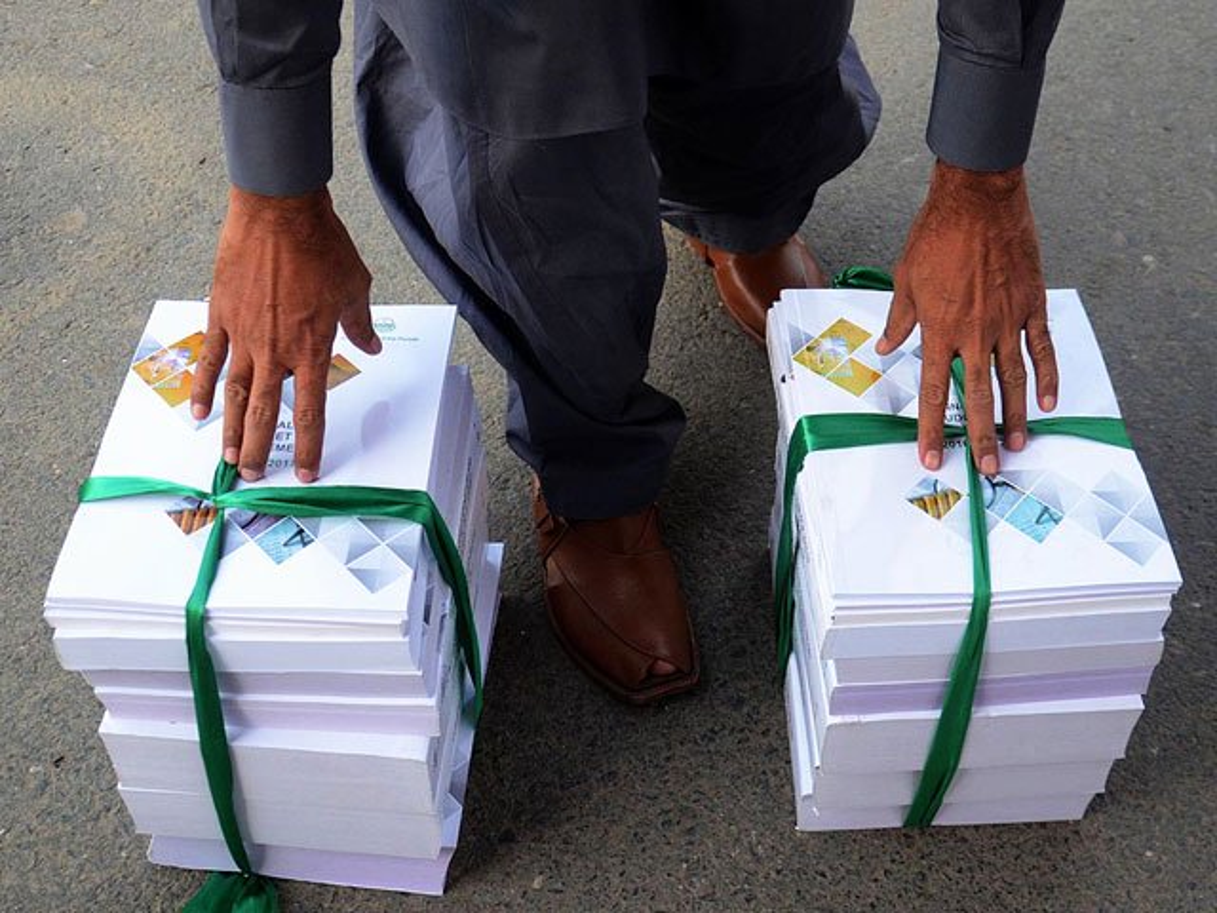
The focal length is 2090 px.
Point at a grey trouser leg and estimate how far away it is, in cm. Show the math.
Pixel: (537, 276)
Edges: (366, 10), (655, 497)
Size in pixels = √((655 − 366)² + (497 − 10)²) = 566 px
Real size ≈ 39.3 cm
Depth = focal length × real size / size in pixels = 2090 × 39.3 / 566 = 145.1 cm
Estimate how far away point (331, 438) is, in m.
1.380
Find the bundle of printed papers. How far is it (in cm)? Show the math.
Pixel: (291, 615)
Edges: (286, 387), (297, 877)
Size in pixels = √((297 − 286)² + (877 − 387)²) = 490 px
Real size ≈ 31.7 cm
Depth = focal length × real size / size in pixels = 2090 × 31.7 / 490 = 135.2 cm
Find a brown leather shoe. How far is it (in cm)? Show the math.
Pixel: (618, 603)
Edges: (539, 487), (670, 695)
Size in pixels = √((670 − 539)² + (695 − 487)²) = 246 px
Real size ≈ 18.5 cm
Depth = focal length × real size / size in pixels = 2090 × 18.5 / 246 = 157.2 cm
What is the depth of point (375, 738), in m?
1.347
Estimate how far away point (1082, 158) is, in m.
2.004
